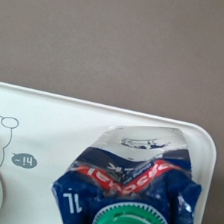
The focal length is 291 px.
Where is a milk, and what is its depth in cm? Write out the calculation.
Location: (127, 195)
Edge pixels: (61, 216), (194, 216)
Size in the image = 194 − 61 = 133 px
Physical size ≈ 4.9 cm
Distance = focal length × physical size / size in the image = 291 × 4.9 / 133 = 10.7 cm
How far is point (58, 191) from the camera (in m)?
0.11
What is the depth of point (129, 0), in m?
0.32
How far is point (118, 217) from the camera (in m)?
0.10
